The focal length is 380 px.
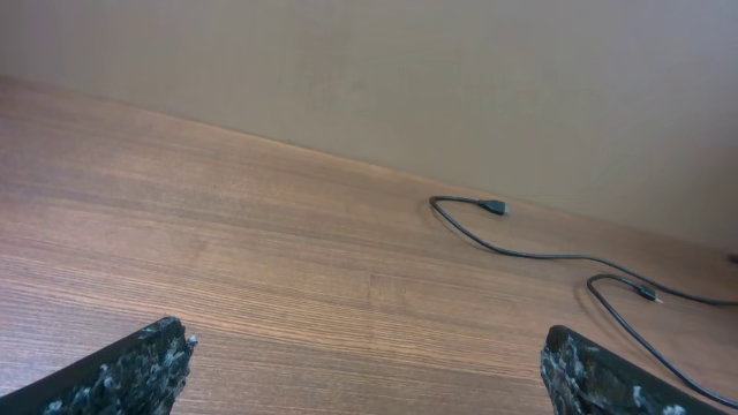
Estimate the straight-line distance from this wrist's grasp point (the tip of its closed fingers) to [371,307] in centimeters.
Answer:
26.1

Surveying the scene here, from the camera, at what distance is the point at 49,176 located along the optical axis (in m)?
0.377

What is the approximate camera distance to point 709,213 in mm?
725

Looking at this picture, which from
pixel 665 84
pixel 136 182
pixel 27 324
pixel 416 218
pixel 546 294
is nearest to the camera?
pixel 27 324

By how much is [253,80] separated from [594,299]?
0.563 meters

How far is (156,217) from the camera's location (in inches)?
14.65

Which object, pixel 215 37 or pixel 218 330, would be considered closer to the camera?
pixel 218 330

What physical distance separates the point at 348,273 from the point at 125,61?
1.528ft

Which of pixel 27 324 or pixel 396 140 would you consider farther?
pixel 396 140

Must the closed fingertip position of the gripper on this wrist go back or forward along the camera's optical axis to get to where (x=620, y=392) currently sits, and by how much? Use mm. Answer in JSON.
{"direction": "back", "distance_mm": 28}

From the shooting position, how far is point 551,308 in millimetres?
428

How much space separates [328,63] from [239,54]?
12.9 cm

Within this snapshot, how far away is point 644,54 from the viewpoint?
56.4 cm

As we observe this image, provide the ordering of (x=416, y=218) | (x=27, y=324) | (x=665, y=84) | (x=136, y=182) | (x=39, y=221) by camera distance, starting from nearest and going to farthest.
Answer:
(x=27, y=324), (x=39, y=221), (x=136, y=182), (x=416, y=218), (x=665, y=84)

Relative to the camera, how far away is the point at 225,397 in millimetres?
243

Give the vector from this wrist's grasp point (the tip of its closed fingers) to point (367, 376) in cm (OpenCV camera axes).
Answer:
(-0.1, 9.5, 19.1)

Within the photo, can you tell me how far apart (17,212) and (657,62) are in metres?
0.826

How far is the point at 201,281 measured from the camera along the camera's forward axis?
31.9 centimetres

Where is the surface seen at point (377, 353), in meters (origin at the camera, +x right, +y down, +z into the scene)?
(0.007, 0.120, 0.308)

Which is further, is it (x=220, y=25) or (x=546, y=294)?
(x=220, y=25)

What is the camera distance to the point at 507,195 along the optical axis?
0.683m

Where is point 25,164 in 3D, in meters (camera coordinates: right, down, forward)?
(-0.356, -0.046, 0.384)

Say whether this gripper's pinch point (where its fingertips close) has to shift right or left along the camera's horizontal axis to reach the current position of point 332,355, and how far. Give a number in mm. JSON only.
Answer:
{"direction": "left", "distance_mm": 28}

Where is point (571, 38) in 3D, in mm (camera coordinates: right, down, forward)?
(299, -251, 549)

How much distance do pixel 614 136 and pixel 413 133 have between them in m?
0.345

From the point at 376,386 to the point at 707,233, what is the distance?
2.720 feet

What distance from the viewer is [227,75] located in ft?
1.827
